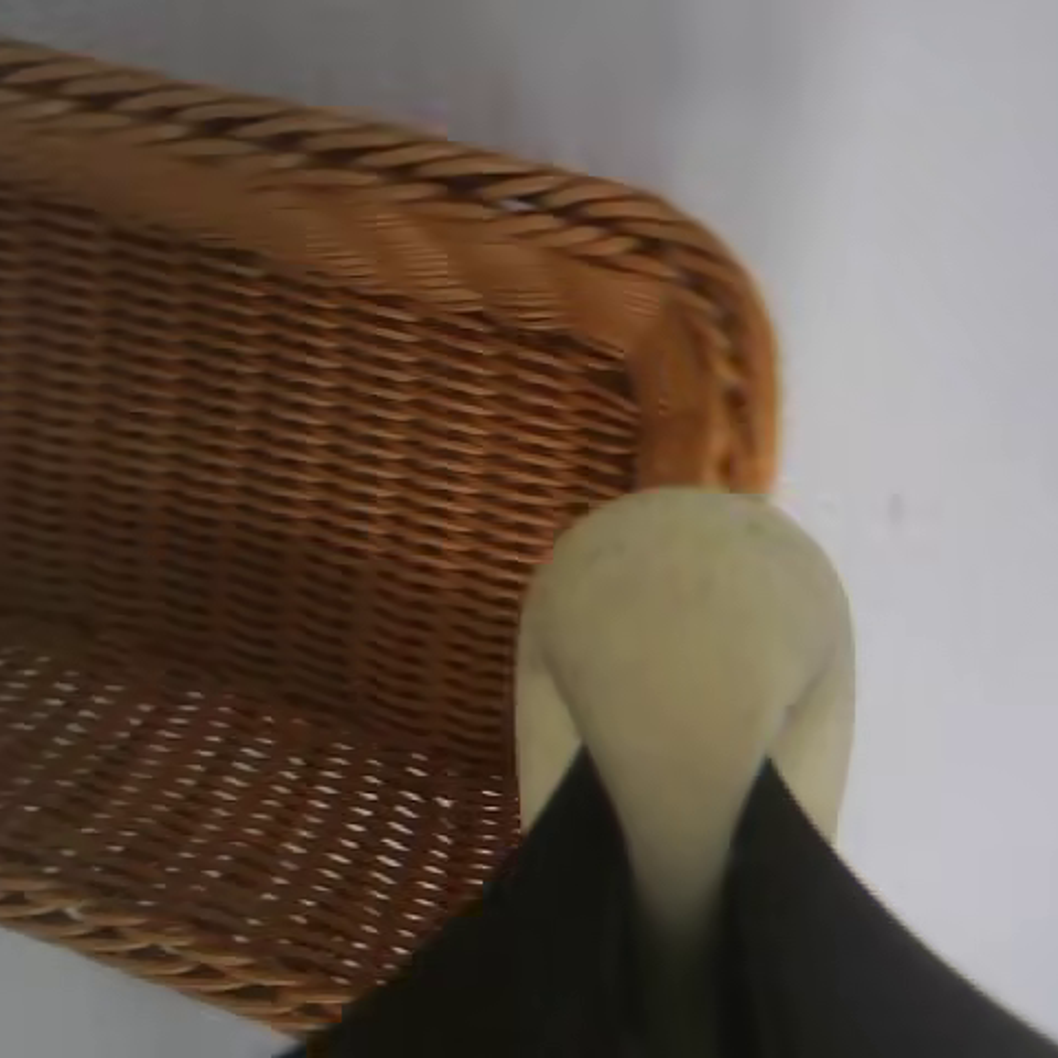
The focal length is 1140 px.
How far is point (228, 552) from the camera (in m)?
0.313
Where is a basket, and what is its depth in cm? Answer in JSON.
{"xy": [298, 369], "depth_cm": 30.0}
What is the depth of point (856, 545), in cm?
29.1
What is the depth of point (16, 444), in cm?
31.6
